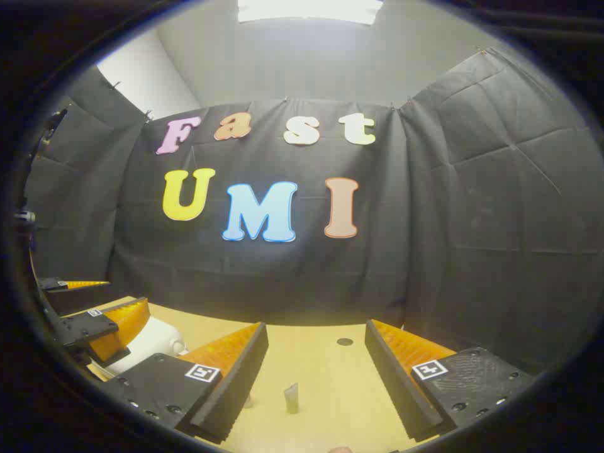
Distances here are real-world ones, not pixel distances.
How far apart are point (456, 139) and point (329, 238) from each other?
764 mm

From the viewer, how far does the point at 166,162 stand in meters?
1.00

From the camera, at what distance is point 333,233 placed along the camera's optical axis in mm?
871

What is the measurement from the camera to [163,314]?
0.62 meters

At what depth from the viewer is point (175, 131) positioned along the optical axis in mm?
1058

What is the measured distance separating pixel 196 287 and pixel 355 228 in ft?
2.71

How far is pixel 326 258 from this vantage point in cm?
85.7

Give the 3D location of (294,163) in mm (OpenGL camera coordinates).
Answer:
(-42, 354, -951)

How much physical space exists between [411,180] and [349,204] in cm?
34.7

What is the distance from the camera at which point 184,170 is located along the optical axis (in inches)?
38.60

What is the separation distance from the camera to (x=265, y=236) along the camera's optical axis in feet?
2.92

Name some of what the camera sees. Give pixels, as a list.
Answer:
- small tube (291, 397)

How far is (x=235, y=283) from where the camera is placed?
0.86 metres

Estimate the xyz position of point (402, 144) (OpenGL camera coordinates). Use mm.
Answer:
(525, 504, -895)

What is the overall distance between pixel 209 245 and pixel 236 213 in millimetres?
217

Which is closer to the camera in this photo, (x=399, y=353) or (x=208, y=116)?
(x=399, y=353)

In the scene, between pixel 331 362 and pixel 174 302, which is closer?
pixel 331 362

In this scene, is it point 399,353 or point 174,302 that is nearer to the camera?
point 399,353
